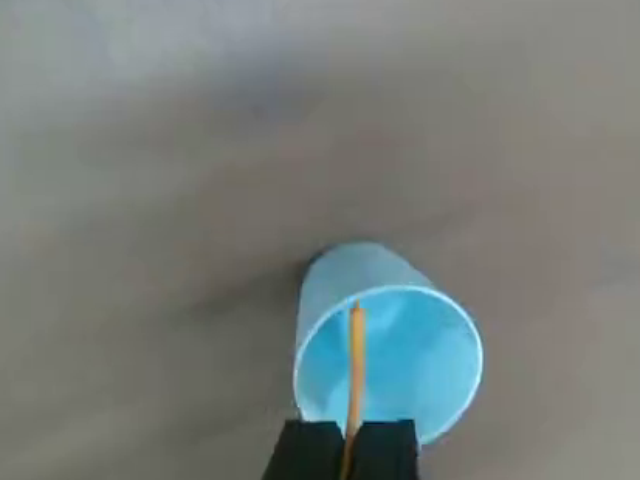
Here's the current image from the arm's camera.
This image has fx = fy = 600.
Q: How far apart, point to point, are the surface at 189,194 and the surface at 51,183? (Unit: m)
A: 0.058 m
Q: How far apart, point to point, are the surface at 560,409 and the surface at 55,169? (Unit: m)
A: 0.305 m
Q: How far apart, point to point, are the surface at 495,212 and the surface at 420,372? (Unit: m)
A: 0.093 m
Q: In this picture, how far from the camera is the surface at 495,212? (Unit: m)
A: 0.307 m
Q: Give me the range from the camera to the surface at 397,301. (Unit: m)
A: 0.307 m
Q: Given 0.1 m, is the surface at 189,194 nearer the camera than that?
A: nope
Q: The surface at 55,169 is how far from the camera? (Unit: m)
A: 0.275 m
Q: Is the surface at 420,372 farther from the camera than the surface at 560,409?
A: nope
